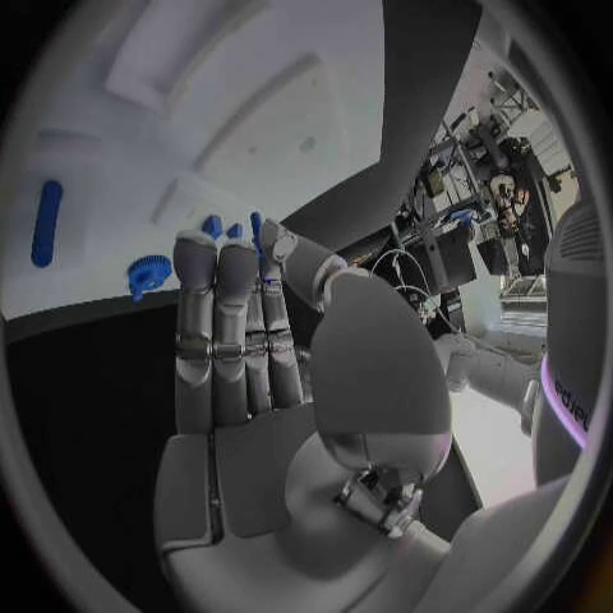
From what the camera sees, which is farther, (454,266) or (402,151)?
(454,266)

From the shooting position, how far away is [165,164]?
3.37 inches

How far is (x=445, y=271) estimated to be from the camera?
84.2cm

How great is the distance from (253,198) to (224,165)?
0.062 m

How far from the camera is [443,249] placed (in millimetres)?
836

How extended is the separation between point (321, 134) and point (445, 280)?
113.6cm

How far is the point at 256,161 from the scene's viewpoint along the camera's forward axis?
0.130 m

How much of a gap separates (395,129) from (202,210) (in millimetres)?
234

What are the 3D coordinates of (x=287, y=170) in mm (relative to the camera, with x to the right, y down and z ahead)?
(-14, -115, 160)

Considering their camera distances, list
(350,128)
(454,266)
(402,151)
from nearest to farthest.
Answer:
(350,128), (402,151), (454,266)

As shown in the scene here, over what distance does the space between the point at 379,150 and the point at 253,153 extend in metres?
0.163

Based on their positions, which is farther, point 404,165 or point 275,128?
point 404,165

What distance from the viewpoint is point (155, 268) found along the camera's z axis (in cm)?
16.7

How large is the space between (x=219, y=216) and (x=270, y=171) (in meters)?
0.070

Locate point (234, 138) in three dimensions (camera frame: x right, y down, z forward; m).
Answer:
(-0.050, -0.101, 0.099)

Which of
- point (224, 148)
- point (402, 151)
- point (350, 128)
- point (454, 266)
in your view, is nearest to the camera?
point (224, 148)

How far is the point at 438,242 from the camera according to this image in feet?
2.823

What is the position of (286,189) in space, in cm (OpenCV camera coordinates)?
(-1.8, -11.4, 19.2)

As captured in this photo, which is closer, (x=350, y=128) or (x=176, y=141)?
(x=176, y=141)

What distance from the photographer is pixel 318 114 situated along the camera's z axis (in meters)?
0.107

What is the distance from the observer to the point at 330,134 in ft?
0.434

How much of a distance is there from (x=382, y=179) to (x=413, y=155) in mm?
65

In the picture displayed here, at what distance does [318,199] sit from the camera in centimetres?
25.3
